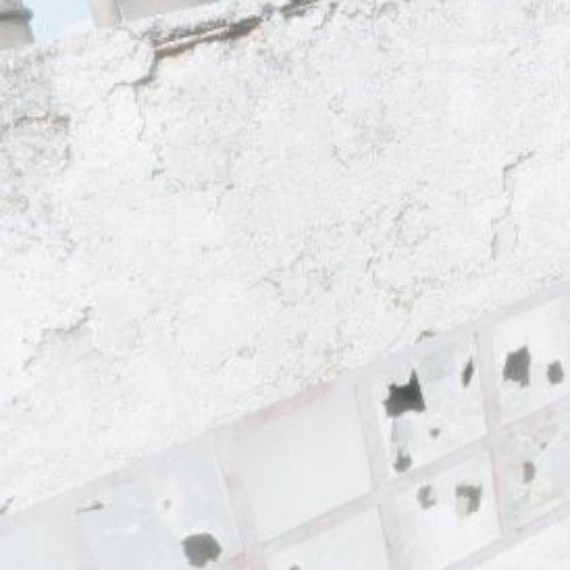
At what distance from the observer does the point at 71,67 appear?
4.28 m

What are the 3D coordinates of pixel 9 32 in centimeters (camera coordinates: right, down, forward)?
(-861, -761, 2128)

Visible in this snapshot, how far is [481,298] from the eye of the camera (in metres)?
6.06

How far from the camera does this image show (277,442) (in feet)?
42.2

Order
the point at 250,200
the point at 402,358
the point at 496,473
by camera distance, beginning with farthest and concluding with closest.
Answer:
the point at 496,473 > the point at 402,358 > the point at 250,200

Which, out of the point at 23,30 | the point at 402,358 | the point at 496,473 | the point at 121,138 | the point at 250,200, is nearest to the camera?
the point at 121,138

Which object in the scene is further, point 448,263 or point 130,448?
point 448,263

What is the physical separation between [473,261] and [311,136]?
1.86 m

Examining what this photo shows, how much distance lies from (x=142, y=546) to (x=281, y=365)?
30.0 feet

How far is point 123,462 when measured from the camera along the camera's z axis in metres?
4.64

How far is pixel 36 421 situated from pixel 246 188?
2.20 metres

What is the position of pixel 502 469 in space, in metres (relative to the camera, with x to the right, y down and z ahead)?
(2.08, 1.82, 6.49)

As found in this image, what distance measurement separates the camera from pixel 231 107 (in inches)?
189

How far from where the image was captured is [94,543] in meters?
13.0

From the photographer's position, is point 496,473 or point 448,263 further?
point 496,473

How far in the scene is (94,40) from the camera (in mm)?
4335

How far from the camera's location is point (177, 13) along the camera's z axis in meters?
4.57

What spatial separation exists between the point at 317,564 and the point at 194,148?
8.55 meters

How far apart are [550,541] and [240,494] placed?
369cm

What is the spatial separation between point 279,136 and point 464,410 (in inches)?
464

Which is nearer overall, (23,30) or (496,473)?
(496,473)

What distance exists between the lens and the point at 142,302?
15.1ft

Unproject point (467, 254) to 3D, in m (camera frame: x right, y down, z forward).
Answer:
(1.49, -0.20, 5.93)
